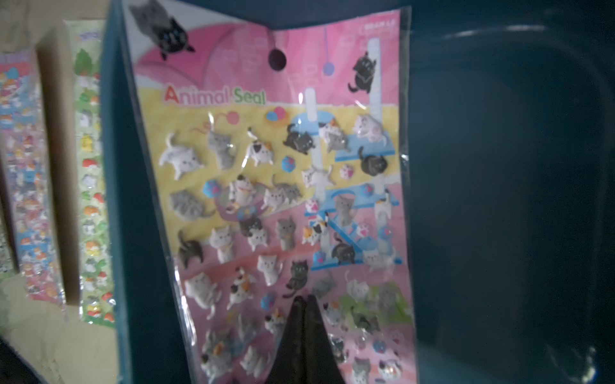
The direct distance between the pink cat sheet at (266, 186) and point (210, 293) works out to 1.8 in.
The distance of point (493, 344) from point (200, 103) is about 5.9 in.
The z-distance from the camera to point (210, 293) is 3.4 in.
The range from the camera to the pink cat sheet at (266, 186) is 3.6 in.
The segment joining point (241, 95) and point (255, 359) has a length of 4.0 in.
